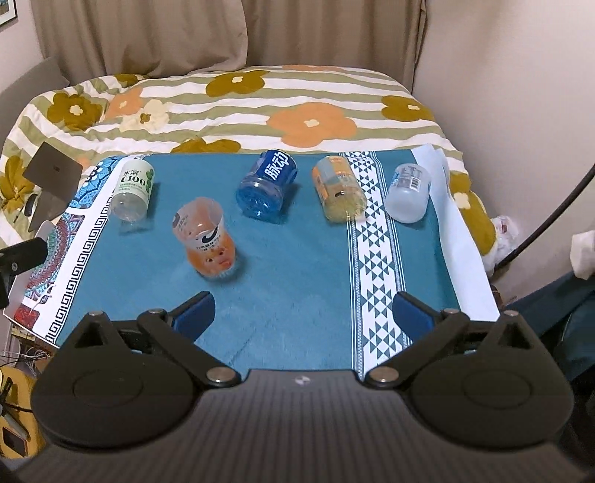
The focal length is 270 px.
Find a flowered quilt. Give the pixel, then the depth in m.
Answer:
(242,100), 0.968 m

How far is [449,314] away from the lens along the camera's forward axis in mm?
83

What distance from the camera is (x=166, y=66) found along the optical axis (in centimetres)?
126.7

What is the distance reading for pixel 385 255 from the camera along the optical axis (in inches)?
13.94

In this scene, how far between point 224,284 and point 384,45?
4.941 feet

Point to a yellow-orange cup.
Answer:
(338,190)

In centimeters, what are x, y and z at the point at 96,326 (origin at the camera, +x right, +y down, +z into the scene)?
(-6.9, 3.3, 7.0)

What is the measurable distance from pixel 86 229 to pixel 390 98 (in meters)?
1.111

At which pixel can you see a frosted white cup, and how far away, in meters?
[406, 194], 0.350 meters

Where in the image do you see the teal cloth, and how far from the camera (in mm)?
[298,260], 349 mm

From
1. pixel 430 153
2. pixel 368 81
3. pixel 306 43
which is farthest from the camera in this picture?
pixel 306 43

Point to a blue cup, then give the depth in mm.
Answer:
(267, 188), 349 mm

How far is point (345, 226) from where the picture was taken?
38.3cm

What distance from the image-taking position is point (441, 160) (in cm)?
42.3

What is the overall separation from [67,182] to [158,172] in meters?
0.565

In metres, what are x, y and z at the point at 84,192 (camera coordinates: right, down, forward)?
(-0.434, -0.072, 0.427)

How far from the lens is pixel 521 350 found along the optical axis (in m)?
0.052

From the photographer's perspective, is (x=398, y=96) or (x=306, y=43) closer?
(x=398, y=96)

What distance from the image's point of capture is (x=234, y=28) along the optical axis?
1032mm

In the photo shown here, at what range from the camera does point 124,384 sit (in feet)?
0.148

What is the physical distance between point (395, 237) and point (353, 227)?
0.201 feet

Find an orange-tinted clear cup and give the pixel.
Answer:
[206,237]

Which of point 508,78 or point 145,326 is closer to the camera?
point 145,326
